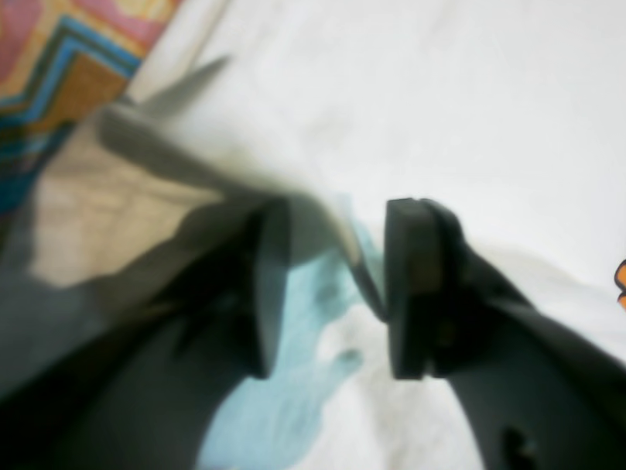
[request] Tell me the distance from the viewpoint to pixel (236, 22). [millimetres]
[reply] 108
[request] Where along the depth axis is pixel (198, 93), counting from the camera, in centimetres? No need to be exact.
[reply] 10
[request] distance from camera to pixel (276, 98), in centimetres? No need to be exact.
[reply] 11
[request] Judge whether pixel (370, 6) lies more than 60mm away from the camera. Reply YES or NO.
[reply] YES.
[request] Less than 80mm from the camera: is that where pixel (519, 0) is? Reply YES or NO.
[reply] NO.
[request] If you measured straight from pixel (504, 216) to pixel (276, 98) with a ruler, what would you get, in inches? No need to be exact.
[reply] 4
